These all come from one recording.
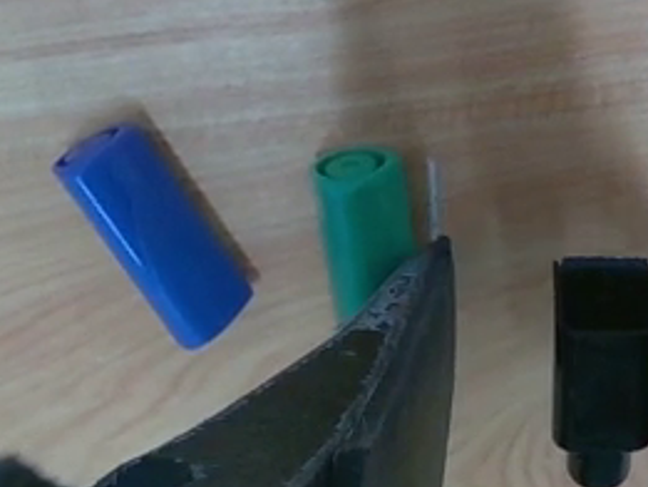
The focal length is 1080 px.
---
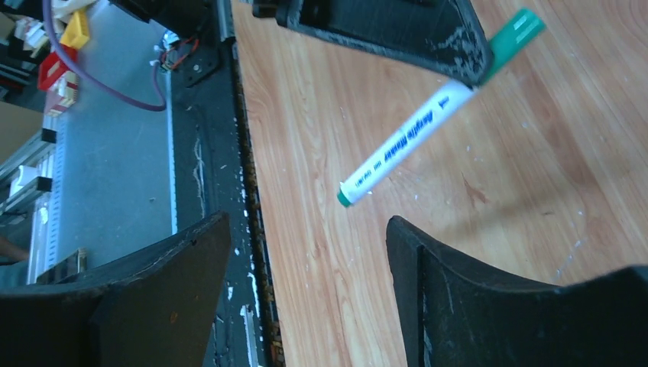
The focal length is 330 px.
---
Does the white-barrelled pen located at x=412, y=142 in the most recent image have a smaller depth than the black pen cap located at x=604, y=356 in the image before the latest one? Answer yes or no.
no
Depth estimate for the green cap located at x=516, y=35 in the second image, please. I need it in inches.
4.9
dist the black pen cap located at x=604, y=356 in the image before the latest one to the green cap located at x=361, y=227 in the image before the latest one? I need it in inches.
1.5
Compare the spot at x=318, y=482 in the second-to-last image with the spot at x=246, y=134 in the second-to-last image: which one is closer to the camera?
spot at x=318, y=482 in the second-to-last image
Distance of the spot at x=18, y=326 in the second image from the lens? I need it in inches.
1.9
